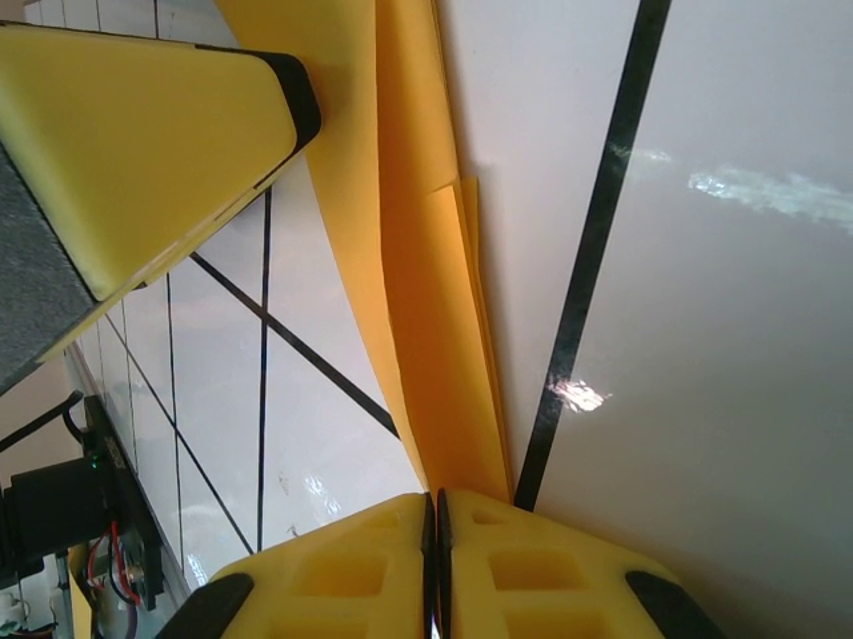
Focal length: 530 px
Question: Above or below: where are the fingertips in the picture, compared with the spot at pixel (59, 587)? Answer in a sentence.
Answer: In the picture, the fingertips are above the spot at pixel (59, 587).

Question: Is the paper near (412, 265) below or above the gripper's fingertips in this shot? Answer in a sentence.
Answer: The paper near (412, 265) appears above the gripper's fingertips in the shot.

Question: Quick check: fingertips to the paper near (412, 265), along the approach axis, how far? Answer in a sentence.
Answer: Looking down the gripper's axis, the fingertips are behind the paper near (412, 265) by 2 cm.

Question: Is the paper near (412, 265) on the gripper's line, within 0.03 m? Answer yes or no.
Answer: No.

